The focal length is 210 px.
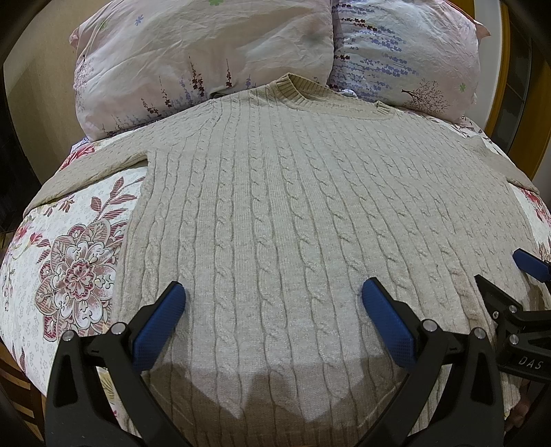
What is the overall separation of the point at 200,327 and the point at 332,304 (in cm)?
7.3

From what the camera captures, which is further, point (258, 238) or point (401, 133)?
point (401, 133)

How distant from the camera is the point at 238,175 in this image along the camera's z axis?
0.179 m

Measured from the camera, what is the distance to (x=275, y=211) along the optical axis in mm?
151

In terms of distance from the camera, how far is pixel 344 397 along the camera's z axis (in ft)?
0.242

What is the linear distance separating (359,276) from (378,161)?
0.140 m

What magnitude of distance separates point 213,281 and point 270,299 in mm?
35

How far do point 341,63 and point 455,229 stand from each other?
1.138ft

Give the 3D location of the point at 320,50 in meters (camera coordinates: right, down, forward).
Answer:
(0.084, -0.314, 0.277)

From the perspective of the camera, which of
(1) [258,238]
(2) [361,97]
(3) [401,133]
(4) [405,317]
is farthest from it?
(2) [361,97]

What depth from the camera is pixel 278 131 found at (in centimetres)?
23.6

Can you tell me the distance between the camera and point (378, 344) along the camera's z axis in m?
0.089

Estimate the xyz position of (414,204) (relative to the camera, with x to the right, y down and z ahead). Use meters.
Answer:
(0.121, -0.018, 0.153)

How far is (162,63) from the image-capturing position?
0.795 ft

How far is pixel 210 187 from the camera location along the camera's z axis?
0.169 metres

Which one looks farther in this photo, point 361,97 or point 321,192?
point 361,97

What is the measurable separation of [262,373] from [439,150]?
33.9cm

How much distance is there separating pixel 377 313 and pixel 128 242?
16.5 centimetres

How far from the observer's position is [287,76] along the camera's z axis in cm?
28.8

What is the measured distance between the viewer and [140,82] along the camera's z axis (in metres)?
0.250

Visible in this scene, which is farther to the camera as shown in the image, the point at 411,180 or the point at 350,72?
the point at 350,72

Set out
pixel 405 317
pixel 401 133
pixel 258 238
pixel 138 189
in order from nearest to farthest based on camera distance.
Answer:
pixel 405 317 < pixel 258 238 < pixel 138 189 < pixel 401 133

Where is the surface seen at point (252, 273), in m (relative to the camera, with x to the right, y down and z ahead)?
(-0.013, 0.028, 0.120)
